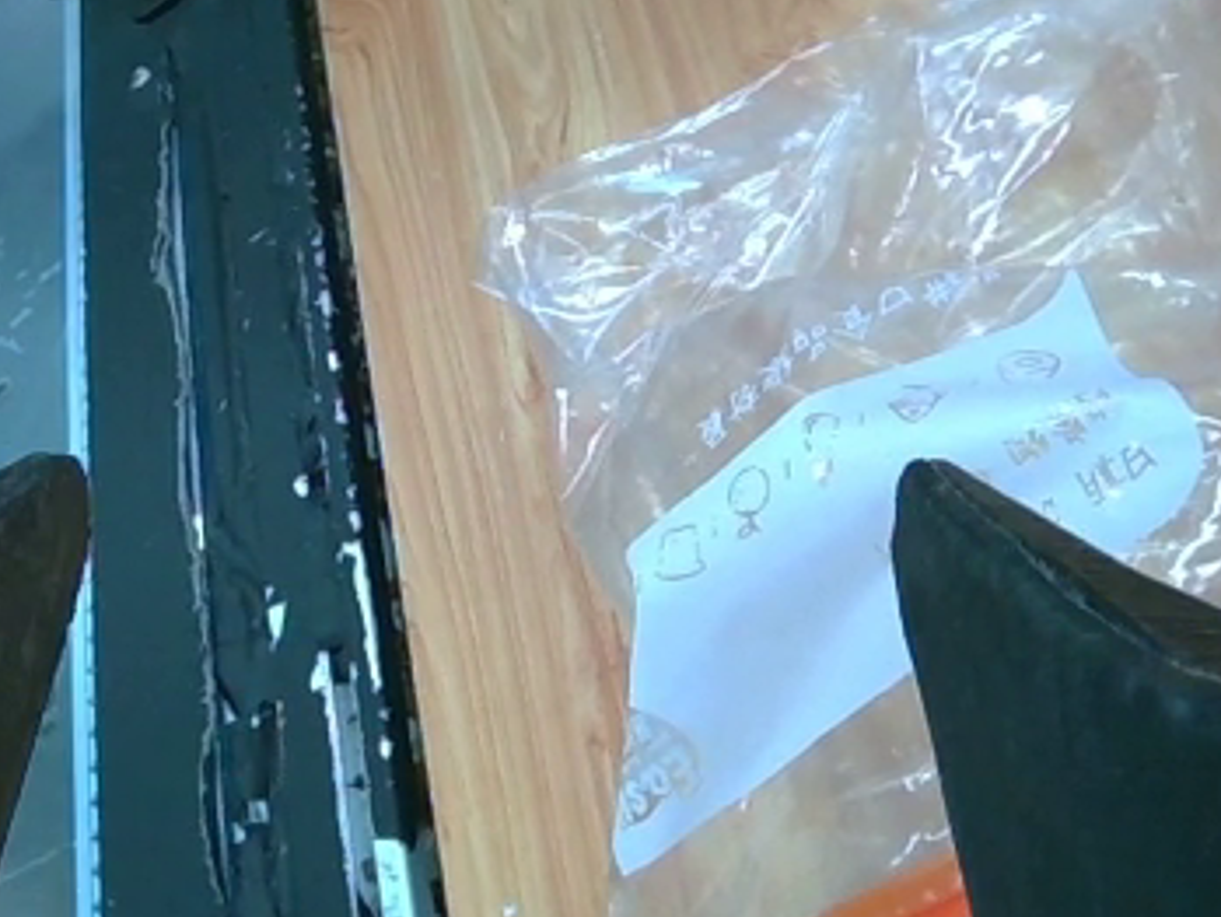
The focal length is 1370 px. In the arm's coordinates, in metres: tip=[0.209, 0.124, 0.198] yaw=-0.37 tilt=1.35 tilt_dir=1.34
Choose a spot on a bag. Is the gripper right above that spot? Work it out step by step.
Bag: at (1201, 232)
Where the gripper would land: (830, 661)
Error right in the image ≈ 0.064 m
Error up in the image ≈ 0.102 m
Image right, in the arm's axes = (cos(yaw), sin(yaw)) = (cos(-0.37), sin(-0.37)) = (0.932, -0.362)
Image up, in the arm's axes = (-sin(yaw), cos(yaw)) = (0.362, 0.932)
Move = error right × image right + error up × image up = 0.064 × (0.932, -0.362) + 0.102 × (0.362, 0.932) = (0.097, 0.072) m
New position = tip + move = (0.209, 0.124) + (0.097, 0.072) = (0.306, 0.196) m
Length of the move = √(0.097² + 0.072²) = 0.121 m
Lined up (within 0.02 m)? 0.121 ≥ 0.02, so no
